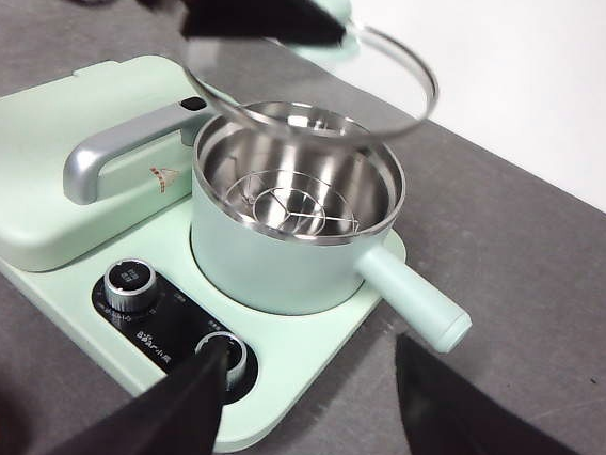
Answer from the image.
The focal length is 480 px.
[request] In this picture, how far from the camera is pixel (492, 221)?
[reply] about 22.9 inches
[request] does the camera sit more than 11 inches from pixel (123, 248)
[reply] yes
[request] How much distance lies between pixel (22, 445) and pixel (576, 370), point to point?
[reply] about 18.0 inches
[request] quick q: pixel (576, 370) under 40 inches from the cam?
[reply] yes
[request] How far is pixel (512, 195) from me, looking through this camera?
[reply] about 24.7 inches
